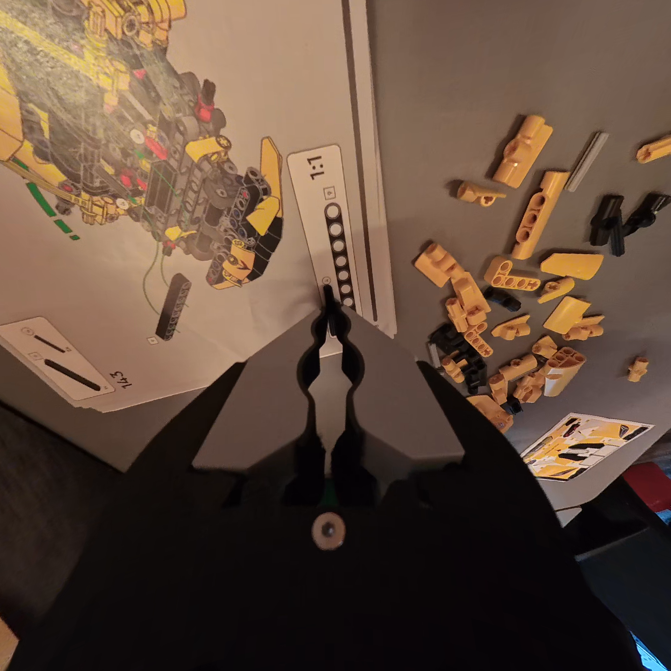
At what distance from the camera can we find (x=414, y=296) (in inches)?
6.38

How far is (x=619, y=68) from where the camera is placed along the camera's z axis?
110 mm

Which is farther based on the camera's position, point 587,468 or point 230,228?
point 587,468

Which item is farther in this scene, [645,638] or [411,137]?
[645,638]

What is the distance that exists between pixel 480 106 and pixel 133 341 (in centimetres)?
19.3

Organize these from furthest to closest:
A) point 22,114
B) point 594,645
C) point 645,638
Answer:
point 645,638 → point 22,114 → point 594,645

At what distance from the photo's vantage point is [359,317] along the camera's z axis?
121mm

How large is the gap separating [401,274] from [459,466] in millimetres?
109

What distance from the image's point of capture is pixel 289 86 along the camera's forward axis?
97mm

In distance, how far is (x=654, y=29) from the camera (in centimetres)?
10.5

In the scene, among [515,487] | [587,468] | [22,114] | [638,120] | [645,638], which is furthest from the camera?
[645,638]

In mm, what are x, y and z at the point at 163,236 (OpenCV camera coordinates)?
(-73, -42, 120)

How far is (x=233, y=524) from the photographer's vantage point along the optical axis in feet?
0.17

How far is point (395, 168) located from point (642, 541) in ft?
3.15

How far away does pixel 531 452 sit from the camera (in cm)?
30.3

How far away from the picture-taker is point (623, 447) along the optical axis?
33.0 centimetres

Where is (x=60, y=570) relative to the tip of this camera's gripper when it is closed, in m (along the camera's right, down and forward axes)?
(-0.161, 0.152, 0.012)

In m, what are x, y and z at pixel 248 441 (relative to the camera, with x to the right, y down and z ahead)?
(-0.021, 0.026, 0.069)

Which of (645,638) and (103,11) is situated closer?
(103,11)

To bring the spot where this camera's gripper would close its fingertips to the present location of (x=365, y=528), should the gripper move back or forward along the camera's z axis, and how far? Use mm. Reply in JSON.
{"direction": "back", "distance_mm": 102}

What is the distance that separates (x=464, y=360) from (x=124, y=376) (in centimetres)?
21.4

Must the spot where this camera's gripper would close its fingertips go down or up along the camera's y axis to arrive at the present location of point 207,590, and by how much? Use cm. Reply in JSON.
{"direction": "down", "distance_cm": 5.3}

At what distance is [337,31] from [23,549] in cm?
27.9

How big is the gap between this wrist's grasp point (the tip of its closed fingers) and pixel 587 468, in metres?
0.42

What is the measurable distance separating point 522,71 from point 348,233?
87 millimetres

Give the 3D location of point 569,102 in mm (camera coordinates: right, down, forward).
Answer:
(96, -95, 115)

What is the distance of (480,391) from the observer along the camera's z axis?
226 millimetres
